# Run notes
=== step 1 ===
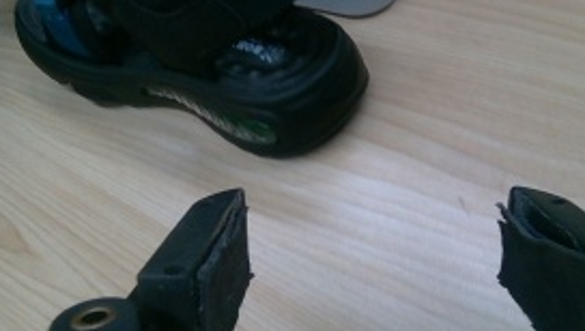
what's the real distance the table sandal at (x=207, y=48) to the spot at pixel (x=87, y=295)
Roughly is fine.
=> 11 centimetres
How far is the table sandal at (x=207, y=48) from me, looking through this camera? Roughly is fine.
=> 19 centimetres
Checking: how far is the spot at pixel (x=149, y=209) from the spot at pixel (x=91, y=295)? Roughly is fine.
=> 4 centimetres
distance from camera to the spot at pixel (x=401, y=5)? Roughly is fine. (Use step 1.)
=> 26 centimetres
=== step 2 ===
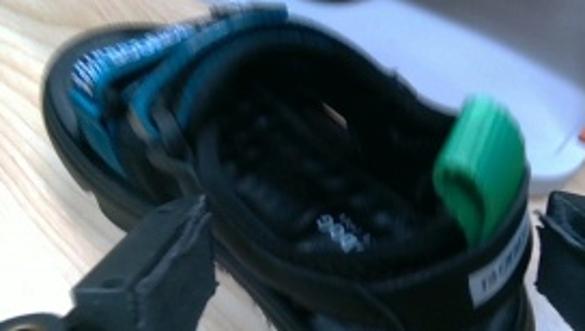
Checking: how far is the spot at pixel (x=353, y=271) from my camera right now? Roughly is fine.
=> 8 centimetres
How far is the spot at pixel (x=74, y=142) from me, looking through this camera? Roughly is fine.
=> 17 centimetres
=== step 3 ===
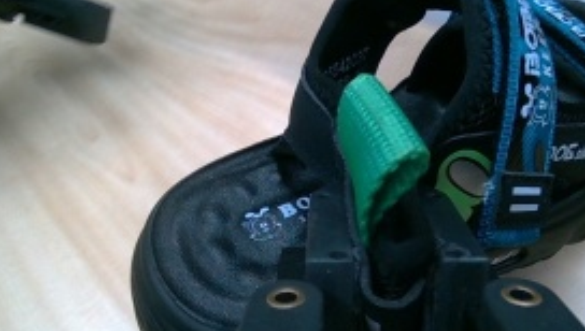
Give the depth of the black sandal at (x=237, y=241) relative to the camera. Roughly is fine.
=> 12 centimetres
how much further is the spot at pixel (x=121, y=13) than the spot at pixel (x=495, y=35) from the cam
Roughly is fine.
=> 28 centimetres
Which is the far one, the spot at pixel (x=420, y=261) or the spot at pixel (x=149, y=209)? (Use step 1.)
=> The spot at pixel (x=149, y=209)
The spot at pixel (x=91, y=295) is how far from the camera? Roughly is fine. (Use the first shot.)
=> 19 centimetres
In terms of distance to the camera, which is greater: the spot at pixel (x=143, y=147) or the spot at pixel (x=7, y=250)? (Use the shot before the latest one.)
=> The spot at pixel (x=7, y=250)
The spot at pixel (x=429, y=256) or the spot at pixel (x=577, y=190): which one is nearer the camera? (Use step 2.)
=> The spot at pixel (x=429, y=256)
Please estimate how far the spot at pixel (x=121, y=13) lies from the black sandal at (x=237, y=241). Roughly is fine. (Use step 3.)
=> 31 centimetres
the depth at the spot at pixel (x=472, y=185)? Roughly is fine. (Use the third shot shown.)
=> 10 centimetres
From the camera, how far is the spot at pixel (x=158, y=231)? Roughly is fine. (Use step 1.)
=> 20 centimetres
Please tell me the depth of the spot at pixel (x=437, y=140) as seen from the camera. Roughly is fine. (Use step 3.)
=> 10 centimetres
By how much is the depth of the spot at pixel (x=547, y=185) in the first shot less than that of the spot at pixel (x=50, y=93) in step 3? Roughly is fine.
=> 15 centimetres
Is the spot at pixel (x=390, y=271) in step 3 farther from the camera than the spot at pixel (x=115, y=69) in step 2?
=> No
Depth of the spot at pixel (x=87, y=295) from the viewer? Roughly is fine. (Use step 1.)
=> 19 centimetres
